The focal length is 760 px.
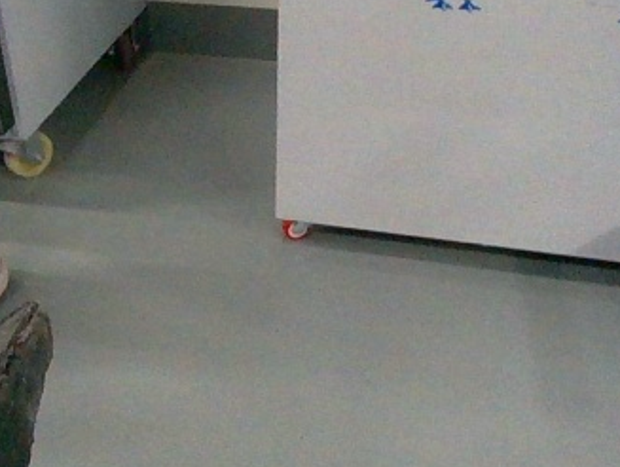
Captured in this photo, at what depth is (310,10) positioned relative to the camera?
0.77 meters

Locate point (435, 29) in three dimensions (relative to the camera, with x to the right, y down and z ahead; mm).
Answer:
(127, -208, 762)

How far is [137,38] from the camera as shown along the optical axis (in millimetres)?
1388

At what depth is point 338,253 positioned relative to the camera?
977 millimetres

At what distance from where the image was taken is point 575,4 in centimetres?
72.4

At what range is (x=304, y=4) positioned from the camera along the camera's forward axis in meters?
0.77

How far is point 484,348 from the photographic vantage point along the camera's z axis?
0.85 m

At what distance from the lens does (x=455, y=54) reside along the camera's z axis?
77.3 centimetres

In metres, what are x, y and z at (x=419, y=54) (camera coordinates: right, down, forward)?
(0.114, -0.186, 0.780)

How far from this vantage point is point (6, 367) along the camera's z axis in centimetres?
8.6

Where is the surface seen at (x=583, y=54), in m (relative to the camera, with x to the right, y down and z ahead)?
(0.272, -0.179, 0.752)

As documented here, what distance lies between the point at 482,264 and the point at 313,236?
21.9 cm

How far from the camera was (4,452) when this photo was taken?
0.289 feet
